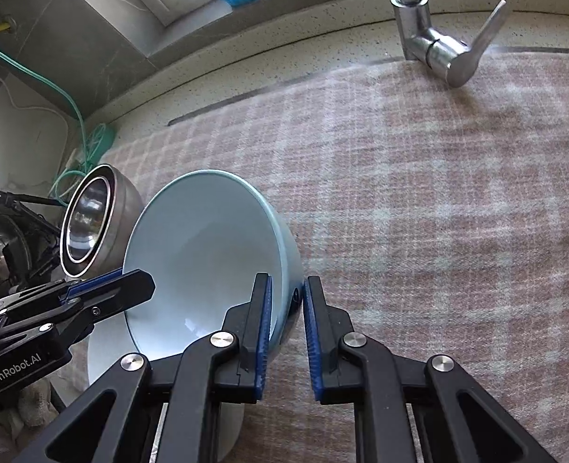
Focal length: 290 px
> How far is the spot at pixel <312, 92> to the spot at pixel <481, 204>? Answer in millimeters.
about 208 millimeters
> Can you see whether the spot at pixel <312, 92> or the spot at pixel <487, 74> is farther from the camera?
the spot at pixel <312, 92>
> Let me know the depth of the spot at pixel <479, 25>. Answer in millimeters.
about 249 millimeters
